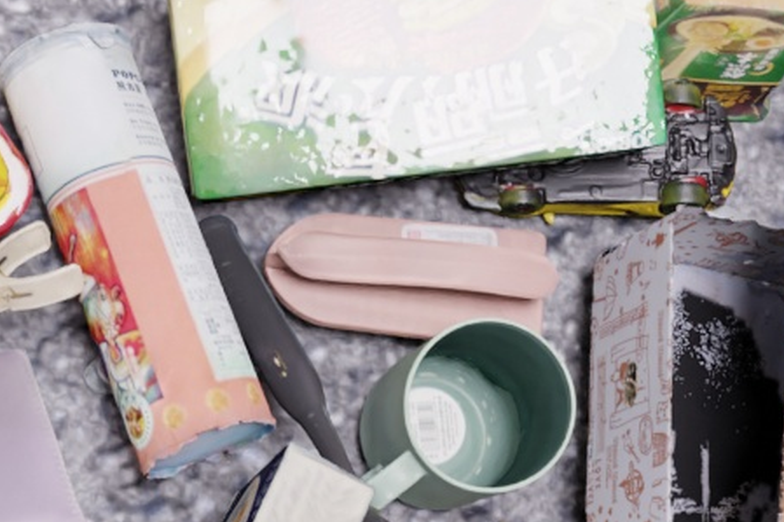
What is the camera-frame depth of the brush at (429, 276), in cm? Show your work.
Edges: (263, 265), (554, 289)
Real span across the line of sight ≈ 14.9 cm
Span in pixels = √((554 − 263)² + (289 − 265)²) = 292 px
Focal length ≈ 1600 px
Depth = focal length × real span / span in pixels = 1600 × 14.9 / 292 = 81.6 cm
